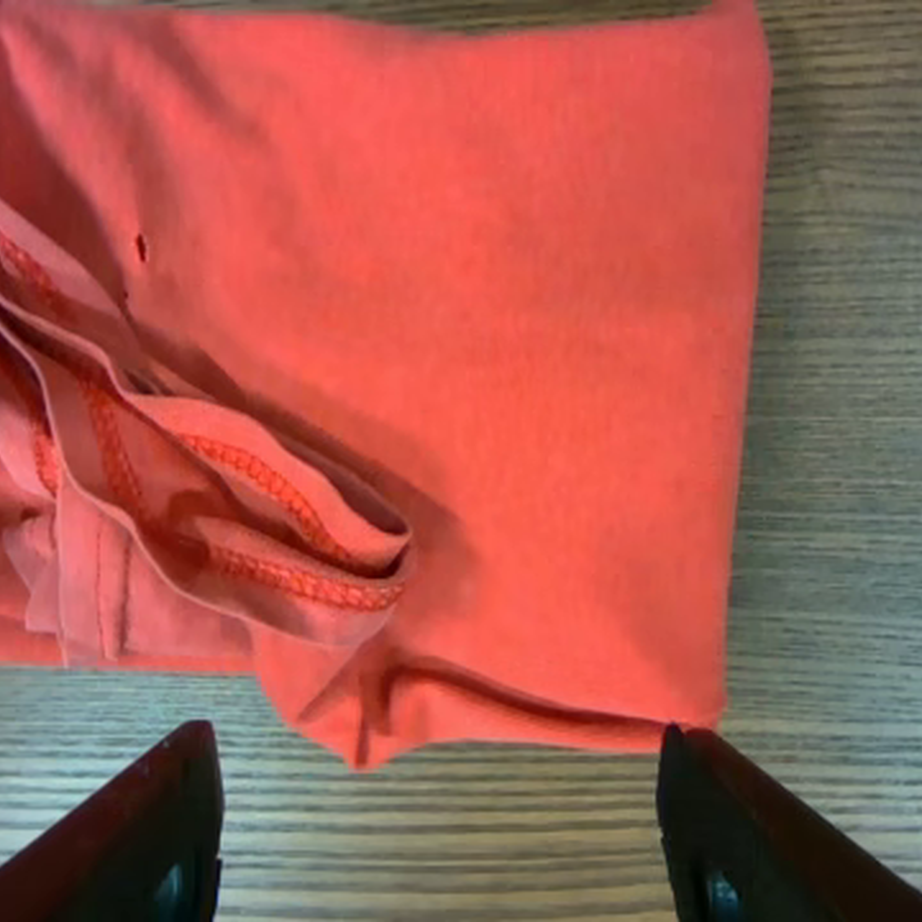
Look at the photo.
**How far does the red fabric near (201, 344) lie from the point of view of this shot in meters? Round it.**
Roughly 0.17 meters.

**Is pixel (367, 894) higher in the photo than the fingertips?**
No.

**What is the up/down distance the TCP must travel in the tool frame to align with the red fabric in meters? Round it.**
0.02 meters up.

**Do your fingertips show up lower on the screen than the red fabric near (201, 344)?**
Yes.

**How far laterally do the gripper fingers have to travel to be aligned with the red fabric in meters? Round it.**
0.05 meters left.

